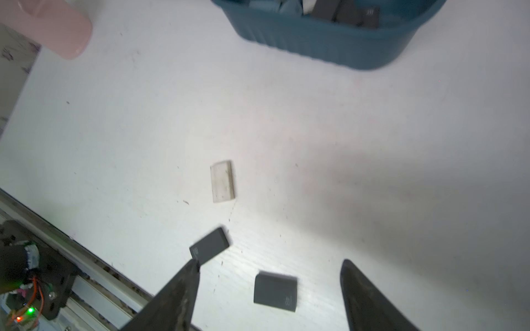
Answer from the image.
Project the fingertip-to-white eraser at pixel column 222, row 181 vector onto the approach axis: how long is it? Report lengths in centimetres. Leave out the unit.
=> 13.2
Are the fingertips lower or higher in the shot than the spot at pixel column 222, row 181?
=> Lower.
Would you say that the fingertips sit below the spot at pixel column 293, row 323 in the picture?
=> No.
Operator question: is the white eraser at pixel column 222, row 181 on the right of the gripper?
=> No.
